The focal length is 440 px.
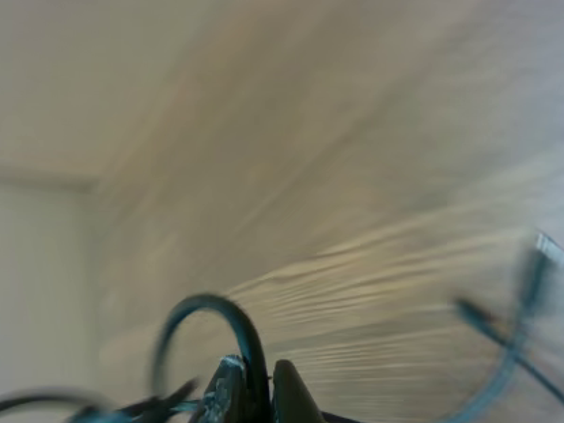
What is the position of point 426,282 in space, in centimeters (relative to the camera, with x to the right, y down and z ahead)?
(10.5, 5.2, 32.4)

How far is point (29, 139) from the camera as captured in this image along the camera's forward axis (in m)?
0.85

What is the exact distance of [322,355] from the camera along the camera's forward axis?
1.327 feet

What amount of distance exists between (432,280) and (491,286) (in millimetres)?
43

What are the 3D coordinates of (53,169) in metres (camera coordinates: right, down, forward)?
(-0.510, -0.094, 0.968)

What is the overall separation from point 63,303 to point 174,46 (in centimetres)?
63.6

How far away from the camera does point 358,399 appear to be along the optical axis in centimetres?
36.8

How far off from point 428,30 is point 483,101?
7.6 centimetres

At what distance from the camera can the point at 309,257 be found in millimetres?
425

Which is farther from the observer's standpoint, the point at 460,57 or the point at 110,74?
the point at 110,74

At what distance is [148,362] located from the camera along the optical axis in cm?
72.6

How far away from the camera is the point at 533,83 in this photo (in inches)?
10.75

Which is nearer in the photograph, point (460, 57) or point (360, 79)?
point (460, 57)

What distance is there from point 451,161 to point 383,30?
0.13 m

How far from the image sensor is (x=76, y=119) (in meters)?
0.80

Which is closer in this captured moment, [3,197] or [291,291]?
[291,291]

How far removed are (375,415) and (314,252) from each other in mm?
149

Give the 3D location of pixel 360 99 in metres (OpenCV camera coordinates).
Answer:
(0.067, -0.096, 0.383)

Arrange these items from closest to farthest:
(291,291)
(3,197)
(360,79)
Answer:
(360,79) < (291,291) < (3,197)

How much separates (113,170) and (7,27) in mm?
368

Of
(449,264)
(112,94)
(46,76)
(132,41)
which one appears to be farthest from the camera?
(112,94)

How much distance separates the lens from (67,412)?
35.61 inches

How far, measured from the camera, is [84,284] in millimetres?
1004
